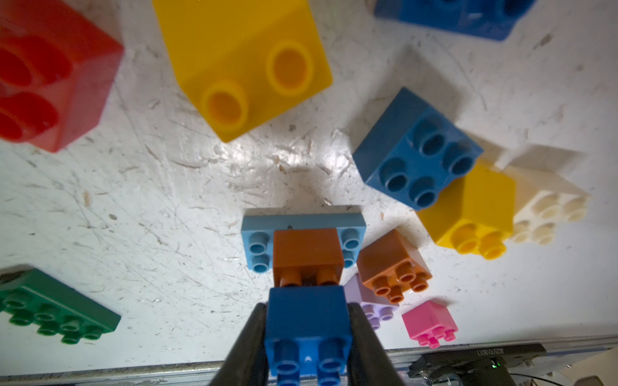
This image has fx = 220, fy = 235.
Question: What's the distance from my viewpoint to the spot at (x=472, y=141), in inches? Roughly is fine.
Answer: 3 inches.

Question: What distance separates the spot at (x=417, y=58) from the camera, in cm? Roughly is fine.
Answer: 7 centimeters.

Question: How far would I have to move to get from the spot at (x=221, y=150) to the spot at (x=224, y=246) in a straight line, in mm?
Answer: 59 millimeters.

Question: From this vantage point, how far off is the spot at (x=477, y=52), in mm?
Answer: 74 millimeters.

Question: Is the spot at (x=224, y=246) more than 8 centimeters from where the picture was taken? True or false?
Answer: True.

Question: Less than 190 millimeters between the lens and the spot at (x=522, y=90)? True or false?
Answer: True.

